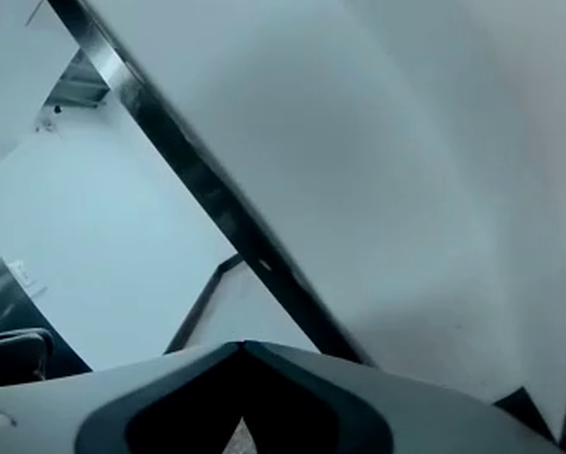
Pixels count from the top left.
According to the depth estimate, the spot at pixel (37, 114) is 173.8 cm from the camera.
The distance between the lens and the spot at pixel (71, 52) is 159.2 cm.
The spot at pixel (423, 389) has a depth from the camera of 7.0 cm.
